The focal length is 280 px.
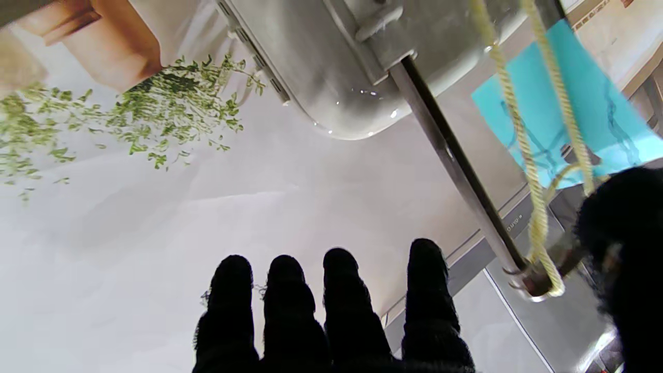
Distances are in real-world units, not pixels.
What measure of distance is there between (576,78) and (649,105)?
0.64m

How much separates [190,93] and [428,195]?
348 millimetres

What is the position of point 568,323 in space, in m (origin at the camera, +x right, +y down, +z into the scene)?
(0.445, 0.245, 0.516)

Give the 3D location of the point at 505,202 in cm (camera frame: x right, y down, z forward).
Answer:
(28.8, 1.9, 46.1)

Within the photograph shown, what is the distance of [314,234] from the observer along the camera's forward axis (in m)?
0.39

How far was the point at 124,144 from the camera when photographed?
329mm

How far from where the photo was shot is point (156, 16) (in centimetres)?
33.8

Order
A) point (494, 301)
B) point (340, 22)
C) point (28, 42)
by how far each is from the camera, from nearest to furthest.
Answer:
point (340, 22) < point (28, 42) < point (494, 301)

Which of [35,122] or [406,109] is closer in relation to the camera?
[406,109]

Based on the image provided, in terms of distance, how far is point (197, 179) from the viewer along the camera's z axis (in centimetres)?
35.2

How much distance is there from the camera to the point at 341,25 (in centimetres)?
14.0

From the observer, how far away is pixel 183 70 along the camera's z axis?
0.34m

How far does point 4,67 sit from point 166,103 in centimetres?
16.1

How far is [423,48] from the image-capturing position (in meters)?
0.17

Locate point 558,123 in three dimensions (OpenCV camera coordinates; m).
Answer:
(0.153, -0.045, 0.186)

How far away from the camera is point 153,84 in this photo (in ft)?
1.10

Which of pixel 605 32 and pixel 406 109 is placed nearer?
pixel 406 109

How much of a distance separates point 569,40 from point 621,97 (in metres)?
0.04

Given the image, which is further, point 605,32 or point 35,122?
point 605,32

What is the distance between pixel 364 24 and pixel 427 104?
0.167 feet

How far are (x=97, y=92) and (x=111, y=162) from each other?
81mm

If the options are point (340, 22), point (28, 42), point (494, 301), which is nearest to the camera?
point (340, 22)

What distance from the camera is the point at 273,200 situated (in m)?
0.38
